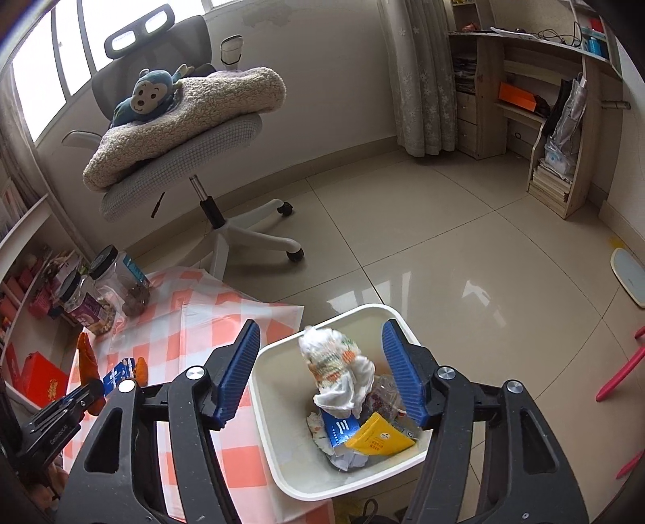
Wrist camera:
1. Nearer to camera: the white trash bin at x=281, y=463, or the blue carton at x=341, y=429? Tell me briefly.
Should be the white trash bin.
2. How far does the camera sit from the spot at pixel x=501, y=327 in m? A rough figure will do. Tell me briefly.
Close to 0.50 m.
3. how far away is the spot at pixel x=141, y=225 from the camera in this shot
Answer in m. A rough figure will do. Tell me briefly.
1.17 m, roughly.
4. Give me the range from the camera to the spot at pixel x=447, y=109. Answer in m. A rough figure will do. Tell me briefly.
Approximately 0.94 m.
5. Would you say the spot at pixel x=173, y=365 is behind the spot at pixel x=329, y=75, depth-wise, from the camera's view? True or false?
false
